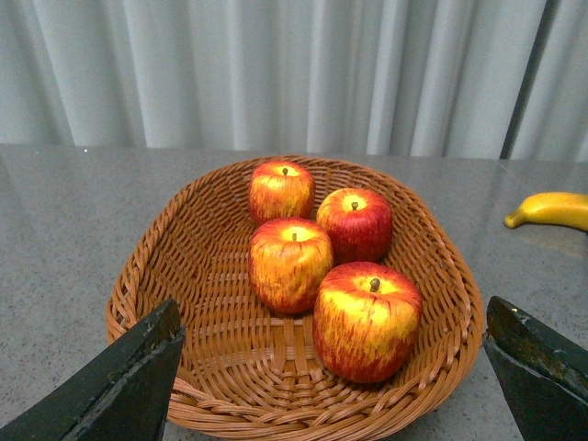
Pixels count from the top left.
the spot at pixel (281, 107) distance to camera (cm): 66.9
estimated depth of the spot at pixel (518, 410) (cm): 8.6
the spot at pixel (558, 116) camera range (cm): 63.6
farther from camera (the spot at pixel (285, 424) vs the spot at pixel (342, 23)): spot at pixel (342, 23)
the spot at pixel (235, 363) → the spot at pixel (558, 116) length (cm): 69.6
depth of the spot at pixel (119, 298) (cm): 22.5
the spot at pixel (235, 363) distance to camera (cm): 24.7
